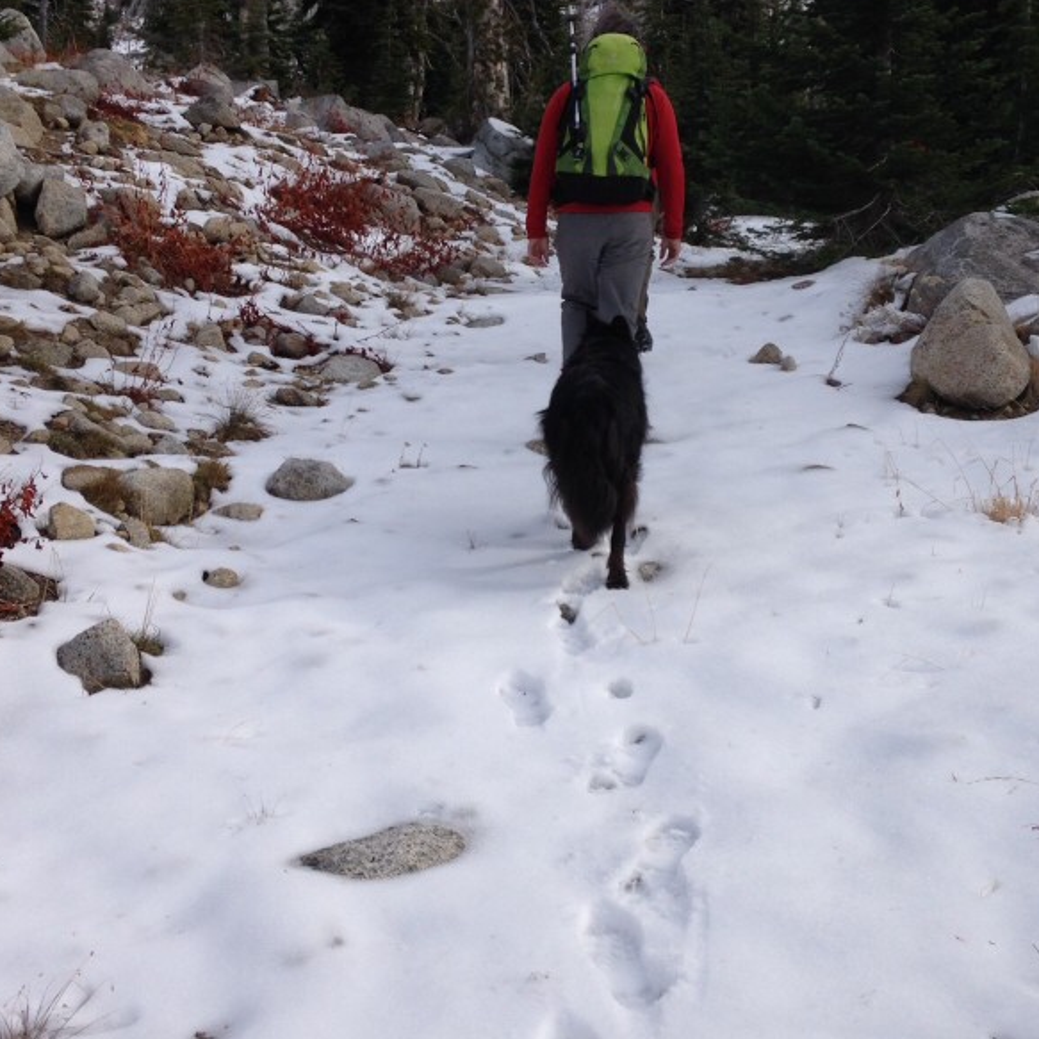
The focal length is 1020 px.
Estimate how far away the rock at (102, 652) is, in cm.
369.3
